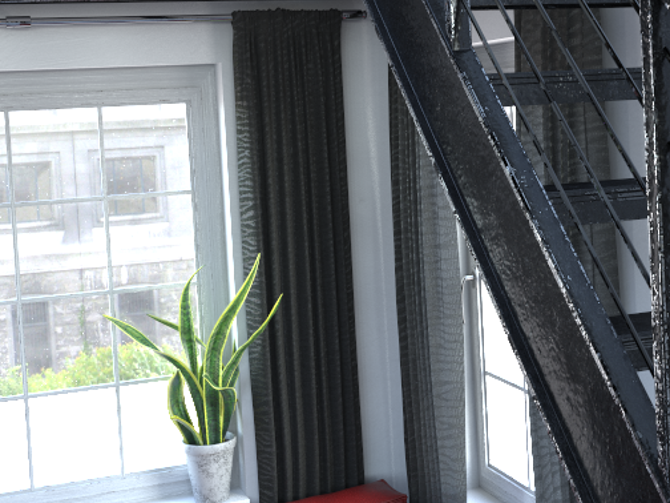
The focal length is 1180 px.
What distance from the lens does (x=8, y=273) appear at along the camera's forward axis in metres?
4.28

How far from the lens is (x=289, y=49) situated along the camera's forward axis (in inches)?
167

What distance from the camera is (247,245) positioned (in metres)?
4.30

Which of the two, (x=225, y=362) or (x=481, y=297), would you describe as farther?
(x=225, y=362)

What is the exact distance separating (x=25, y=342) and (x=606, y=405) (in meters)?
3.22

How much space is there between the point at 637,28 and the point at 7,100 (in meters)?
2.34

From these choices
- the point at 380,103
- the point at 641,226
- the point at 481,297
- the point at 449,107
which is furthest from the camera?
the point at 380,103

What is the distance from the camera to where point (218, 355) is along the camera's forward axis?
4.25m

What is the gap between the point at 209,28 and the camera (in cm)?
426

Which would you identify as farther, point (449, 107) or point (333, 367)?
point (333, 367)

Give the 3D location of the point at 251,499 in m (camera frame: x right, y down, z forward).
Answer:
(-0.30, 0.91, 4.48)

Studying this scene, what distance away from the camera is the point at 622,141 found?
293 cm

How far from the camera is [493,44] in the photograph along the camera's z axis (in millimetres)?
3893

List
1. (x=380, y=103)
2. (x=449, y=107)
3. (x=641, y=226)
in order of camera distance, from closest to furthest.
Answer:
1. (x=449, y=107)
2. (x=641, y=226)
3. (x=380, y=103)

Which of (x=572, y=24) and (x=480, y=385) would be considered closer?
(x=572, y=24)

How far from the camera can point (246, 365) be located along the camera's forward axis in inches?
174

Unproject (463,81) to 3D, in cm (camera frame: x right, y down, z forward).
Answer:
(19, -25, 173)

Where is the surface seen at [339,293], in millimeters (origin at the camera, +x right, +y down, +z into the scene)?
(19, 153, 4395)

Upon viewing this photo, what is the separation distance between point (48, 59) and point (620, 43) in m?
2.09

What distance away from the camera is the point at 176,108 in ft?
14.4

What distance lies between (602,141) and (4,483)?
8.46ft

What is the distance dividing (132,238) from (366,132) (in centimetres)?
95

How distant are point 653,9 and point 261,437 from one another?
3.34 metres
